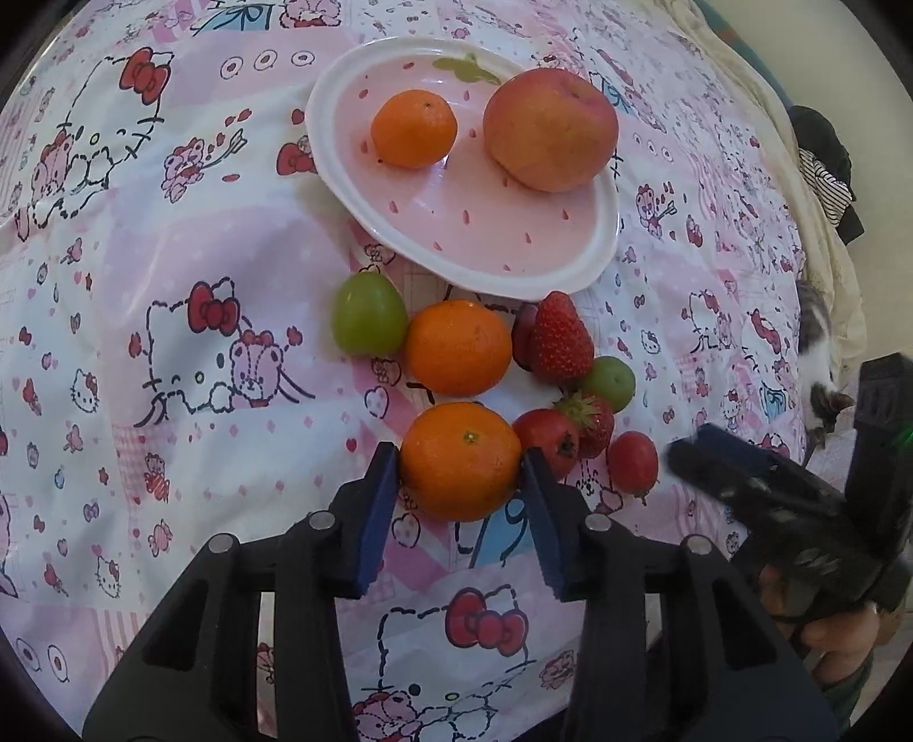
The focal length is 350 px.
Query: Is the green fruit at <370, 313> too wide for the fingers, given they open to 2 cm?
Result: Yes.
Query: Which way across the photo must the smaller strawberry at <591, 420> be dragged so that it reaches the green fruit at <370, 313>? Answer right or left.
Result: left
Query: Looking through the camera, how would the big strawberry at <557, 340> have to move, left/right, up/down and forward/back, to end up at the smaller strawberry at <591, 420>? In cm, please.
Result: right 1.4, then down 3.5, then back 0.7
